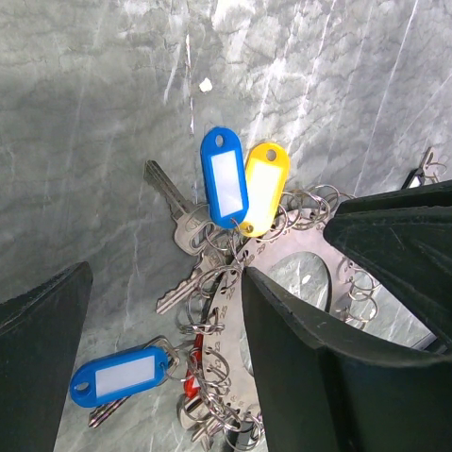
> For alignment with the blue tag at pixel column 107, row 379, what lateral step should the arm take? No need to be exact. Reply in plain English.
For the blue tag at pixel column 107, row 379: 3cm to the left.
> Which way should the end effector shift to line up with the yellow tag at pixel column 268, row 164, left or right? Answer in a sentence.
I'm going with right.
> How far is the yellow tag at pixel column 268, row 164 beyond where the jaws currently end, along the gripper axis? No need to be exact. Tell me briefly.
6cm more.
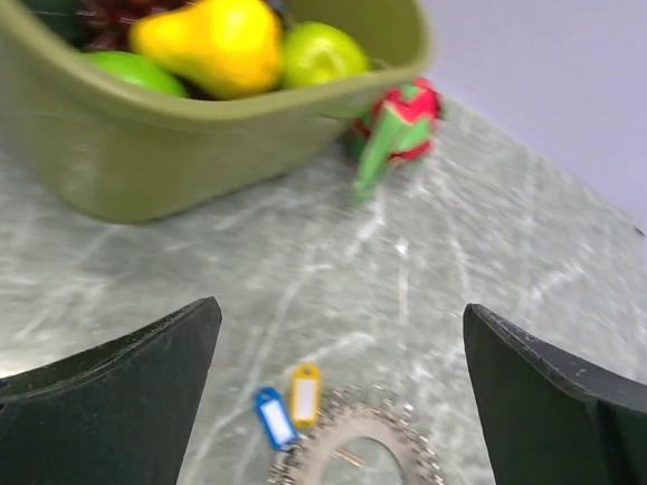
> For alignment with the yellow-tagged key at pixel column 306, row 378, what lateral step should the arm take? No need to be exact. Reply in plain English.
For the yellow-tagged key at pixel column 306, row 378: 3cm to the left.
> Which way should the end effector shift to line up with the blue-tagged key at pixel column 272, row 410, left or right? Answer in a sentence.
I'm going with left.
> How far is the blue-tagged key at pixel column 272, row 410 beyond where the jaws currently end, along the gripper axis? No need to be exact. Tell me briefly.
4cm more.
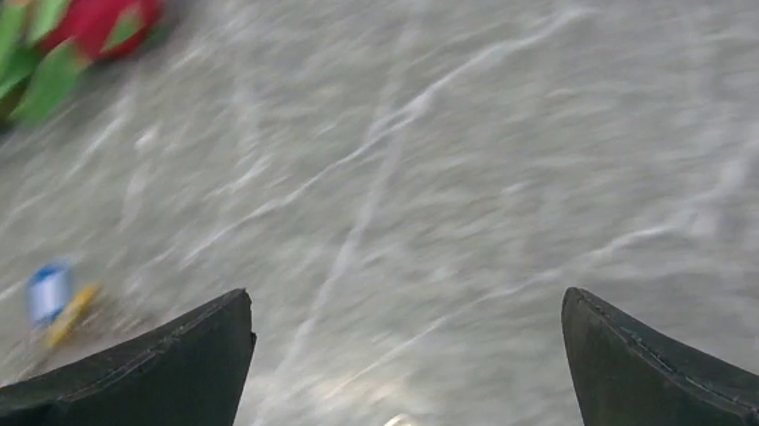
> For alignment with the blue-tagged key at pixel column 48, row 293, what lateral step should the arm take? No need to be exact. Reply in plain English.
For the blue-tagged key at pixel column 48, row 293: 28cm to the left.
> How far is the blue-tagged key at pixel column 48, row 293 beyond where the jaws currently end, along the gripper axis? No need to be exact. Tell me briefly.
14cm more.
